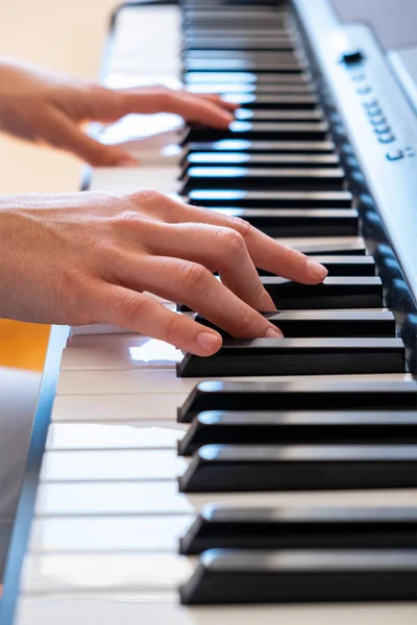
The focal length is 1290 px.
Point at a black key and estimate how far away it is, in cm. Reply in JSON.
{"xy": [299, 429], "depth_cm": 47.3}
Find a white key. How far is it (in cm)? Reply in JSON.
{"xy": [173, 382], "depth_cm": 51.3}
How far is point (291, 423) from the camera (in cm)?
47.2
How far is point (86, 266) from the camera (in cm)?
53.3
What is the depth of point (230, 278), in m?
0.54
